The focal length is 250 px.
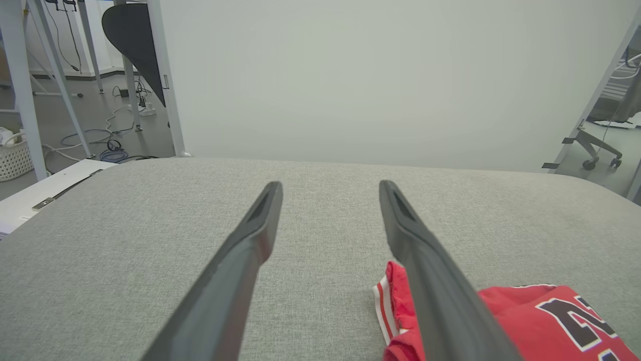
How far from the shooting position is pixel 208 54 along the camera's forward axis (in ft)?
1.92

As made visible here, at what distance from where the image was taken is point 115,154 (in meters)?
1.17

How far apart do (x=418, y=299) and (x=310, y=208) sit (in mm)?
269

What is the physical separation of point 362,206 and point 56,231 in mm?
383

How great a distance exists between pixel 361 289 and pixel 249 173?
0.26 metres

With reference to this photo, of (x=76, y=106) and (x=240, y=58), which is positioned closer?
(x=240, y=58)

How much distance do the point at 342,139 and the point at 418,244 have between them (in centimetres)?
64.5

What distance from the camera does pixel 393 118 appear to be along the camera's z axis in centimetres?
68.0

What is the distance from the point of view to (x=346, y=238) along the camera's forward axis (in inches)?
11.39

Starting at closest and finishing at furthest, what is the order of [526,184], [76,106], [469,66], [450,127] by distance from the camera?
1. [526,184]
2. [469,66]
3. [450,127]
4. [76,106]

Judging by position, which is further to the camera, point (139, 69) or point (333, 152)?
point (139, 69)

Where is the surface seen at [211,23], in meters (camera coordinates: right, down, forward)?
(-0.248, -0.341, 0.551)

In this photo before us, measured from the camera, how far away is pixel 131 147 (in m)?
1.25

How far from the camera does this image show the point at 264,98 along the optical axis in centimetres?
64.3

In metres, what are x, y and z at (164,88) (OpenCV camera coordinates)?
(-0.402, -0.217, 0.625)

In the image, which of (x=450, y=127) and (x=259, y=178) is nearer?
(x=259, y=178)

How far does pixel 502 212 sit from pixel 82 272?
0.53m

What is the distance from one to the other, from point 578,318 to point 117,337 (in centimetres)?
38.2

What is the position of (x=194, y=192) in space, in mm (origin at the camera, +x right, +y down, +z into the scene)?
(-180, 29, 350)

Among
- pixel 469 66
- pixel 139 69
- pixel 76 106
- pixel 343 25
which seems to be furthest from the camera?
pixel 76 106

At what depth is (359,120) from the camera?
26.82 inches

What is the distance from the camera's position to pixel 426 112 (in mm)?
674

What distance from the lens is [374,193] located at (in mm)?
380
